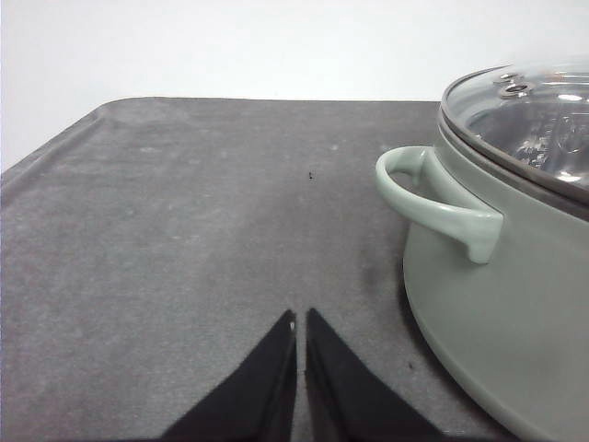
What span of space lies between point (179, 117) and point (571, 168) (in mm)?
536

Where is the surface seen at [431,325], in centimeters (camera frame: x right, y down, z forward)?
(6.9, 5.8, 23.1)

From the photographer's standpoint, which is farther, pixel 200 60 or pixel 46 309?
pixel 200 60

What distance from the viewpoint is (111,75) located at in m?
0.71

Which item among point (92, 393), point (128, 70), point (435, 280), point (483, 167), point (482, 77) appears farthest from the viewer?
point (128, 70)

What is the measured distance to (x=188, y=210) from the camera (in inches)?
16.33

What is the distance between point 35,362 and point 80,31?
60.6cm

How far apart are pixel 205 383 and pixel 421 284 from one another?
0.14 metres

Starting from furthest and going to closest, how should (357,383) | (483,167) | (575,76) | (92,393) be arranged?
(575,76), (92,393), (483,167), (357,383)

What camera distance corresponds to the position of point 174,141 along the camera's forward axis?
1.862 feet

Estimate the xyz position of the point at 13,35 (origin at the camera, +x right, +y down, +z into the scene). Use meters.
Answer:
(-0.479, -0.302, 0.680)

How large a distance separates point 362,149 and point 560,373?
0.41 meters

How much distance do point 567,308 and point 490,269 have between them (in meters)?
0.03

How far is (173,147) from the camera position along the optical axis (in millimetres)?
548

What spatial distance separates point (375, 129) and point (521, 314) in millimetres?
470

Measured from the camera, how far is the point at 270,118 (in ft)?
2.13

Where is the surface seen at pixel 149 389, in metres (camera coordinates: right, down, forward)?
(-0.091, 0.098, 0.245)

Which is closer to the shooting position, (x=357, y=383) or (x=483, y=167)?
(x=357, y=383)

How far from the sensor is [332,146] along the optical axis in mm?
553

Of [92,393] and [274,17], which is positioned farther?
[274,17]

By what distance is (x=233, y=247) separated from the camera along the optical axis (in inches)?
14.27

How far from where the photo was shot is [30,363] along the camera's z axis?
0.853ft

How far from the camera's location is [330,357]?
9.6 cm
